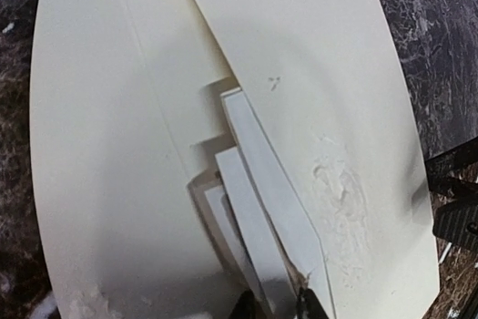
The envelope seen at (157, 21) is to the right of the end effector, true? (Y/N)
N
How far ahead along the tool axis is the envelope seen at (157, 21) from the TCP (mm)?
approx. 21 mm
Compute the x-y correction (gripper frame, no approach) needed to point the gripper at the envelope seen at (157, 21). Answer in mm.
left: 34 mm, up: 84 mm
